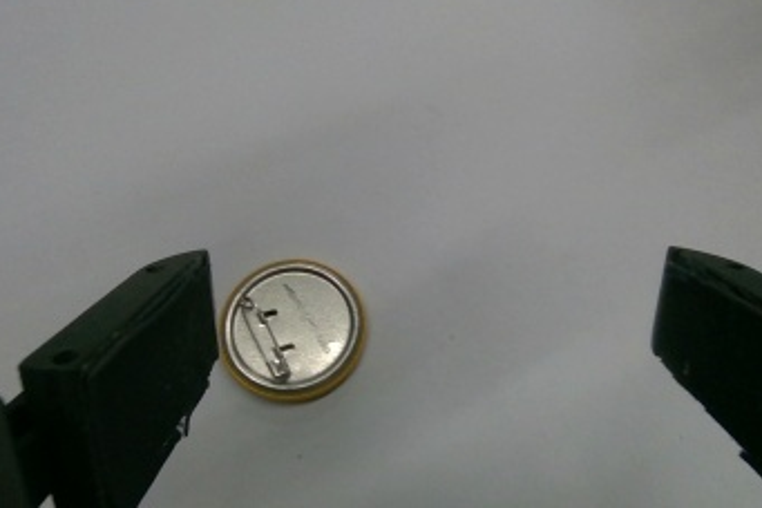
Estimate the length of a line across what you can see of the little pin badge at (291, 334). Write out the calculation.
True size ≈ 4.4 cm
Opposite edges: (291, 260), (291, 401)
Size in the image = 401 - 260 = 141 px
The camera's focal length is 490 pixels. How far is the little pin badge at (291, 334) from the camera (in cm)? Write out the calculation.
Depth = focal length · true size / size in the image = 490 · 4.4 / 141 = 15.3 cm
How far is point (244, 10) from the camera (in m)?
0.222
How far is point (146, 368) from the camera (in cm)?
6.7
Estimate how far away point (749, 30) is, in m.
0.243
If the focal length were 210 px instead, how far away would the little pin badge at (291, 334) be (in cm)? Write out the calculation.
Depth = focal length · true size / size in the image = 210 · 4.4 / 141 = 6.6 cm
